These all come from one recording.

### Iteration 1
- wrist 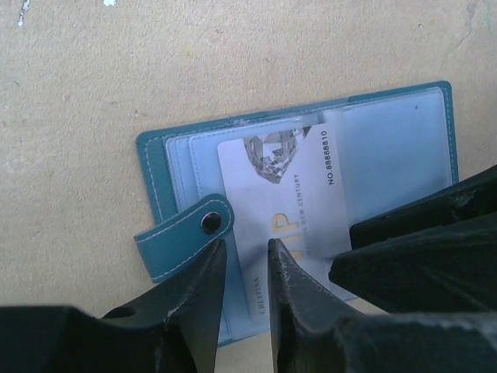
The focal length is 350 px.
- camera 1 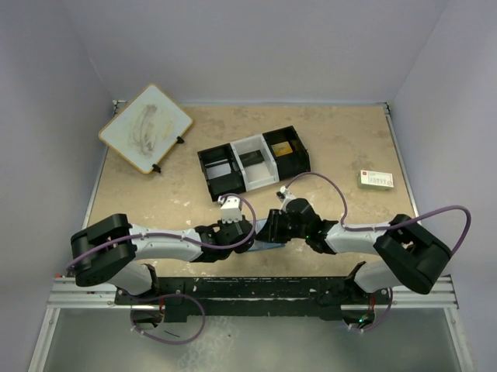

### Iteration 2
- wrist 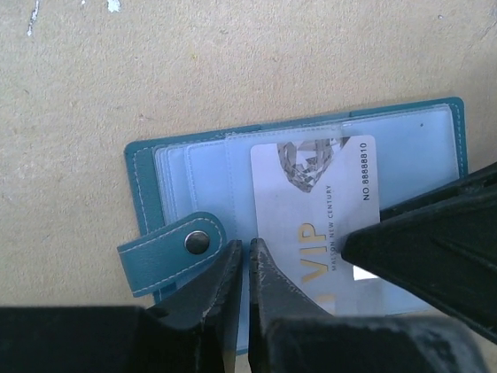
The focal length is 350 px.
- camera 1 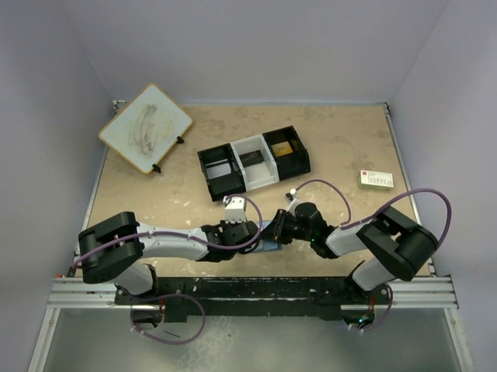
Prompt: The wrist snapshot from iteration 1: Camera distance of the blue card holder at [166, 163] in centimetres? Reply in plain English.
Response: The camera is separated from the blue card holder at [166, 163] by 14.8 centimeters.

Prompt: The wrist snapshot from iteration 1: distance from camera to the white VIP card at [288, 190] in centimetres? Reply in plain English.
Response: The estimated depth of the white VIP card at [288, 190] from the camera is 15.4 centimeters.

